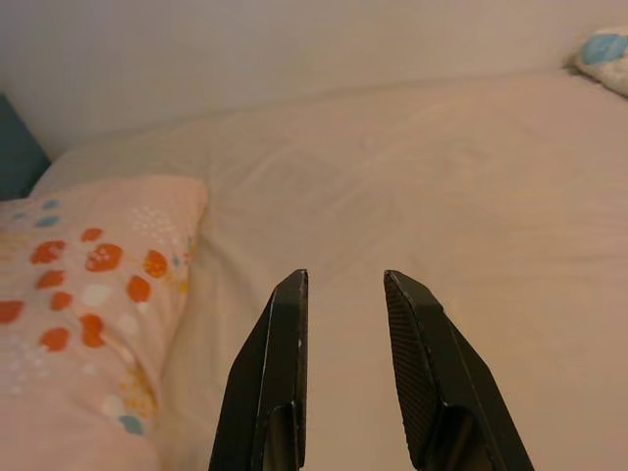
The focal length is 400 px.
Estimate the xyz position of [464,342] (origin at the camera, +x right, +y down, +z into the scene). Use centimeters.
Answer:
(3.0, 2.2, 7.9)

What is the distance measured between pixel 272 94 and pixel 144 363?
65.8 centimetres

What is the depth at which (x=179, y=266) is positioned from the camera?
0.472 meters

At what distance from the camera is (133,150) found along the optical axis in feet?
2.669

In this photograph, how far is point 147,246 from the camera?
0.453 metres

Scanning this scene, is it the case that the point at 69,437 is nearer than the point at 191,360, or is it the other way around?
the point at 69,437

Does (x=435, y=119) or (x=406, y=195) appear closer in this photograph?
(x=406, y=195)

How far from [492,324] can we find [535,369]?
5.7 centimetres

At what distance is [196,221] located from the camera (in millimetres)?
563

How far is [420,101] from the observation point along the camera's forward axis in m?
0.818

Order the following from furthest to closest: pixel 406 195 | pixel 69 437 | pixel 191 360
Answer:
pixel 406 195, pixel 191 360, pixel 69 437

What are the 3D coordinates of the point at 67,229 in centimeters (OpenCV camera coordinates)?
(-27.7, -0.5, 45.1)

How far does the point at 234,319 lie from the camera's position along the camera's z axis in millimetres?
469

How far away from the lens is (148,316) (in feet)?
1.309

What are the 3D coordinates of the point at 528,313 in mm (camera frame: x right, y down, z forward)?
(231, 85, 424)

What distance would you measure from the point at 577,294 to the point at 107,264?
1.658ft

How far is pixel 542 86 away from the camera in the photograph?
836 millimetres

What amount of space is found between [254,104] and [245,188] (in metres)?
0.293

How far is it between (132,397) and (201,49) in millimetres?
686

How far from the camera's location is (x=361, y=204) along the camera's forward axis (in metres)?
0.597

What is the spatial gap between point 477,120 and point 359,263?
1.447ft

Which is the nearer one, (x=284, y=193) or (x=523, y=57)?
(x=284, y=193)

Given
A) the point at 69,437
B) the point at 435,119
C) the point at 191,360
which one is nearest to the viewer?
the point at 69,437
